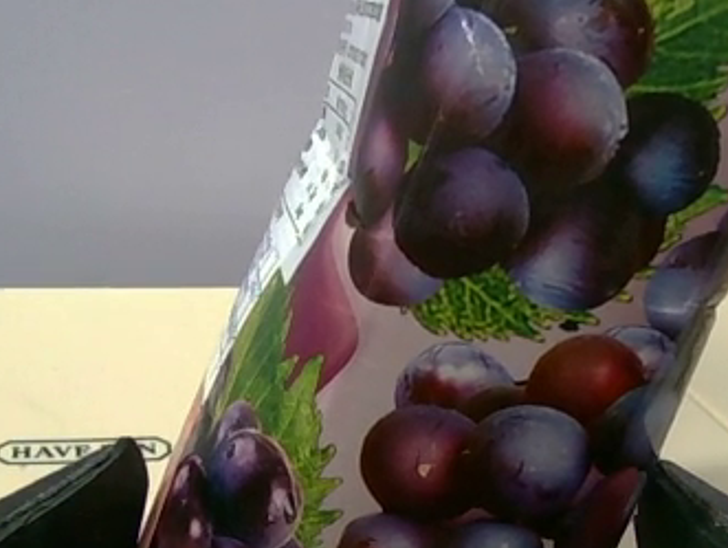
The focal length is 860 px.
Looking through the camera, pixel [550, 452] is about 11.3 centimeters away.
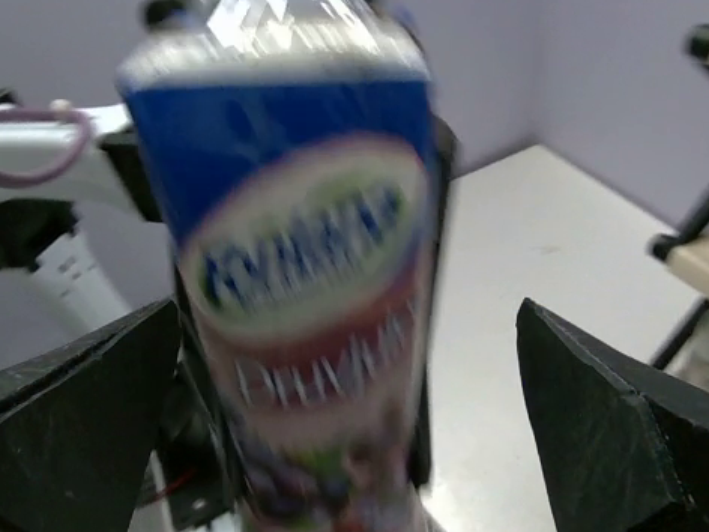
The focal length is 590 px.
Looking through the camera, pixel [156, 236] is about 88.8 centimeters away.
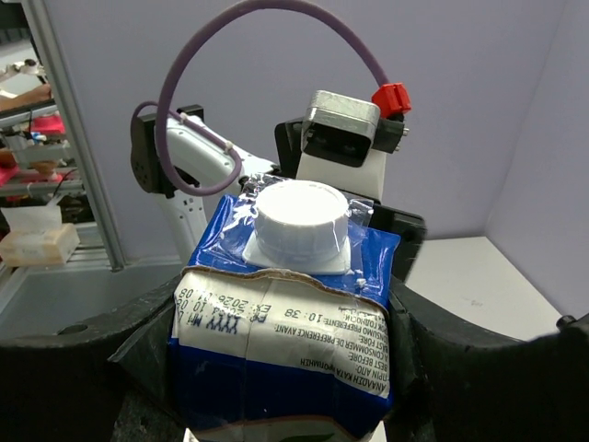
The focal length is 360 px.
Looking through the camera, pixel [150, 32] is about 67.0 centimeters away.
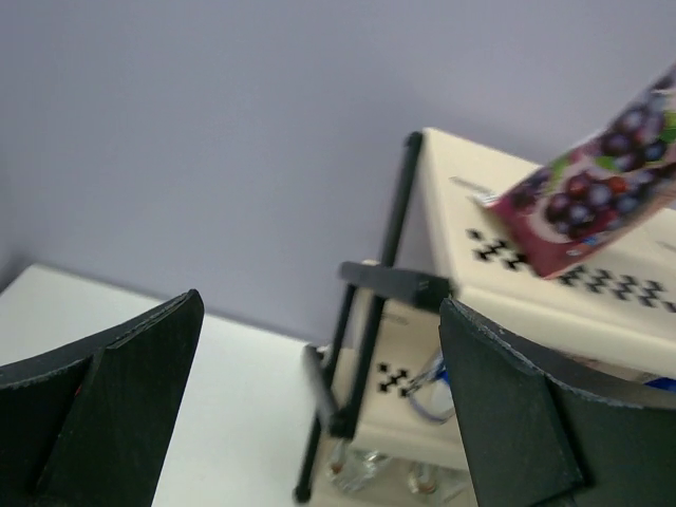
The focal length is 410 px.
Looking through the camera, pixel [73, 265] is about 67.3 centimeters away.
